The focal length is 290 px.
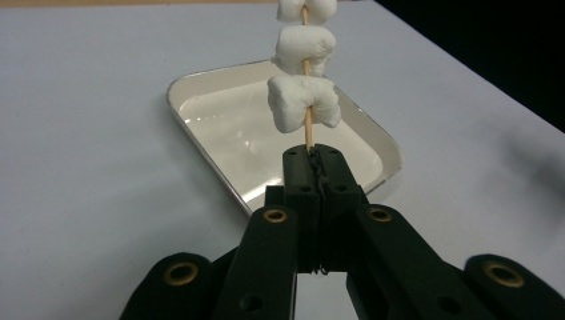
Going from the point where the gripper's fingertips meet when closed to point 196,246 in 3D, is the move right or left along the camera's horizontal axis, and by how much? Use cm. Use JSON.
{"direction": "left", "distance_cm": 5.7}

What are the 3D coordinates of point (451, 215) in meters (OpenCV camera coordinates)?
(0.139, 0.045, 0.238)

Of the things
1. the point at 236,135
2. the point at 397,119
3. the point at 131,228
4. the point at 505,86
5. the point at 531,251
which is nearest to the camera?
the point at 131,228

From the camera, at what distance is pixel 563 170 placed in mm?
348

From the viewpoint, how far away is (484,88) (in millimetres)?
437

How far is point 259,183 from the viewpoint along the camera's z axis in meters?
0.20

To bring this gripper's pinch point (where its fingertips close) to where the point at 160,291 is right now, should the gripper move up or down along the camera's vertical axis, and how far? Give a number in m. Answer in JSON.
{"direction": "down", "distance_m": 0.016}

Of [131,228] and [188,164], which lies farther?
[188,164]

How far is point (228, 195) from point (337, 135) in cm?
11.7

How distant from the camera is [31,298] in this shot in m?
0.12

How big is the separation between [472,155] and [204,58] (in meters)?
0.29

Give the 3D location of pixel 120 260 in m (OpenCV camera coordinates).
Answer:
(-0.081, 0.050, 0.144)

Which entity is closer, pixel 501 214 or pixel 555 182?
pixel 501 214

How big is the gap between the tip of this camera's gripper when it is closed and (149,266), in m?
0.10

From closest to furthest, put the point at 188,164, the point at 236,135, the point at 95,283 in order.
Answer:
the point at 95,283
the point at 188,164
the point at 236,135

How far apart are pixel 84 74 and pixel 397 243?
0.803 feet

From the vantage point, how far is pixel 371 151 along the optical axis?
0.833ft

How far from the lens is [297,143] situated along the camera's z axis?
0.23 metres

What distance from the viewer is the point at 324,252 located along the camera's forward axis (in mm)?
81

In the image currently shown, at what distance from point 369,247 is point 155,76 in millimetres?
229

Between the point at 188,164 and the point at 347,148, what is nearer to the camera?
the point at 188,164

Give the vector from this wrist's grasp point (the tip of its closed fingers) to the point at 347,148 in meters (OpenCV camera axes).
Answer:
(0.045, -0.018, 0.134)

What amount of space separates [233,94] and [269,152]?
0.220 feet

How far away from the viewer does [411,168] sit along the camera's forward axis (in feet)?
0.85

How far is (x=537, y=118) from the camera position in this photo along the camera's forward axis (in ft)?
1.41

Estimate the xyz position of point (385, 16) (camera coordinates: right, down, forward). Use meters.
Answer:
(0.182, -0.254, 0.508)

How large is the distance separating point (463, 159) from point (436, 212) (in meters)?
0.10
